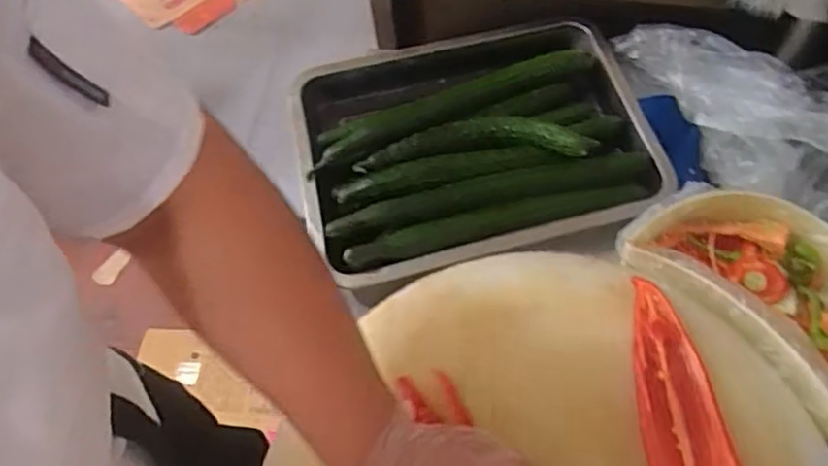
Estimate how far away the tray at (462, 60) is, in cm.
73.2
